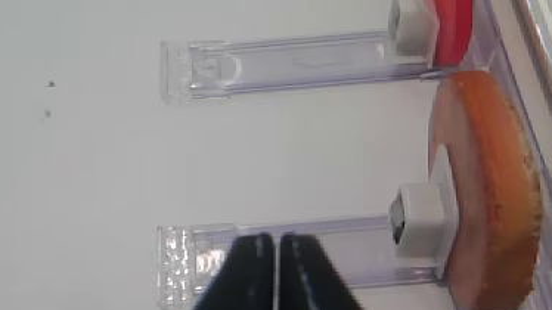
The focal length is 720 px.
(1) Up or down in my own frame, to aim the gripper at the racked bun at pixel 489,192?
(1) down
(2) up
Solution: 1
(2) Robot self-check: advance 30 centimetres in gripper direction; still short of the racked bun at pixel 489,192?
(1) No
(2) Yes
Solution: 1
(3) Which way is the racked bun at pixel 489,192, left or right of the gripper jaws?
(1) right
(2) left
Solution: 1
